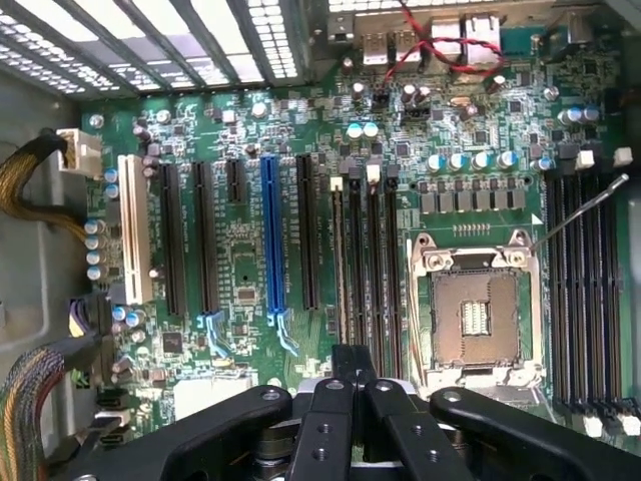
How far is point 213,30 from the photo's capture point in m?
0.172

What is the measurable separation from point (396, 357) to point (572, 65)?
20.0 centimetres

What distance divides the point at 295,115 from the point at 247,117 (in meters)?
0.029

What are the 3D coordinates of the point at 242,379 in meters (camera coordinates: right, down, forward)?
(-0.047, 0.081, 0.238)

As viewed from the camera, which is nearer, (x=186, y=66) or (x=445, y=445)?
(x=445, y=445)

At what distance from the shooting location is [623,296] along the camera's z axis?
228mm

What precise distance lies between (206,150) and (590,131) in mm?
227

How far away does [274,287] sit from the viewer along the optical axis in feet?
0.760

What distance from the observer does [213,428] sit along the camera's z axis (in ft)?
0.286

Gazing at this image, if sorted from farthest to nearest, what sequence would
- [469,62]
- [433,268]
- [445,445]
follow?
[433,268]
[469,62]
[445,445]

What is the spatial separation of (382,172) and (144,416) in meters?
0.209

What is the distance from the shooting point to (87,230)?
0.763ft

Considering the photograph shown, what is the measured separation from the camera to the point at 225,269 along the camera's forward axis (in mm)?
239

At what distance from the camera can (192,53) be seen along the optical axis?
191 millimetres

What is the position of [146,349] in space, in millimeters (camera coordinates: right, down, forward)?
(-107, 65, 243)

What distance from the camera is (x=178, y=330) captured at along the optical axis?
0.793 ft

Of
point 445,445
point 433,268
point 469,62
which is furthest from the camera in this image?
point 433,268

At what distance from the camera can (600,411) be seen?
221 millimetres

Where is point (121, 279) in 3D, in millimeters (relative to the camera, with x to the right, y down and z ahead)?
(-122, 21, 242)

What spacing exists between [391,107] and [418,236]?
78 mm

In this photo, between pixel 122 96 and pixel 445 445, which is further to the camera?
pixel 122 96

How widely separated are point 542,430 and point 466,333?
0.151m

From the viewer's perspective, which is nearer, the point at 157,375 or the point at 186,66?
the point at 186,66
